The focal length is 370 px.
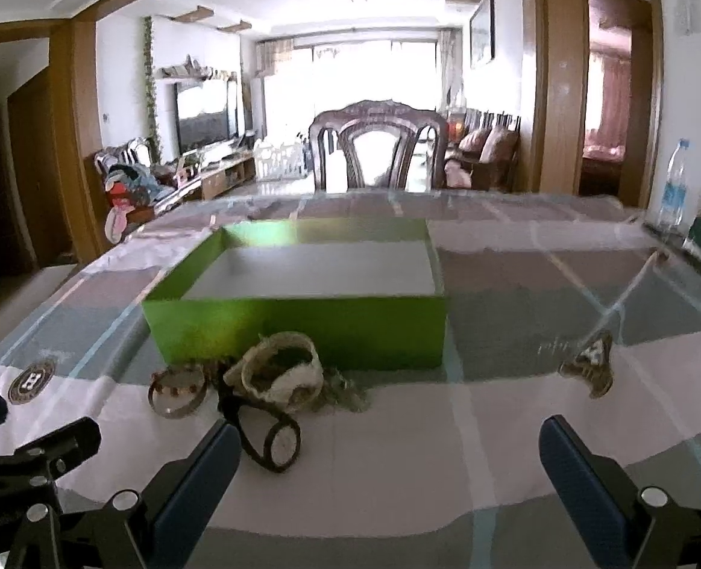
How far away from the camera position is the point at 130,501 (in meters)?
0.062

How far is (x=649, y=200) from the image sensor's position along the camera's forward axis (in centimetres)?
93.5

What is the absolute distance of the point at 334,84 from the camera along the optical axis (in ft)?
17.198

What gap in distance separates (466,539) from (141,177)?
3.393 m

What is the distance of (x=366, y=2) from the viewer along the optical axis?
152.50 inches

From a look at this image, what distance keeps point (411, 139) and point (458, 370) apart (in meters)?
0.964

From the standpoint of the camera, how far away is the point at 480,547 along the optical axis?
164 millimetres

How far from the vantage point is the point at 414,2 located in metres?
3.814

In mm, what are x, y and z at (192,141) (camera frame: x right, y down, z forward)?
(-2019, -1826, 4152)

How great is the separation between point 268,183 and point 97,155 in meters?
2.454

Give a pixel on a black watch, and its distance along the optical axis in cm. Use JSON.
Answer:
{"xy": [281, 442], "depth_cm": 25.2}

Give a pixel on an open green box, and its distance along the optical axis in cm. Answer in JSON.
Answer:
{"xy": [299, 324], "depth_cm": 29.9}

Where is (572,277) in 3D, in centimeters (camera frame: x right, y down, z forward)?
(30.6, -1.5, 44.8)

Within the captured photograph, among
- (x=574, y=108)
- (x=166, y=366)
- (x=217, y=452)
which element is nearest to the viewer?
(x=217, y=452)

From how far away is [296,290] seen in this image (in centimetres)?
43.3

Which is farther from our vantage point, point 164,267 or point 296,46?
point 296,46

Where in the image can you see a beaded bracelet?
[156, 391]

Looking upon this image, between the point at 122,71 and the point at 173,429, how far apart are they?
4.054m

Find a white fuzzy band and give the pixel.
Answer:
(299,375)

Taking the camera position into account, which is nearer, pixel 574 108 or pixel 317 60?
pixel 574 108

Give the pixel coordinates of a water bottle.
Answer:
(676, 184)

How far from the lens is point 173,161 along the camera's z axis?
359.2 cm

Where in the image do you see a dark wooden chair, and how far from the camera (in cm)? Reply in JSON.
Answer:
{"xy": [378, 147], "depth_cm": 113.1}
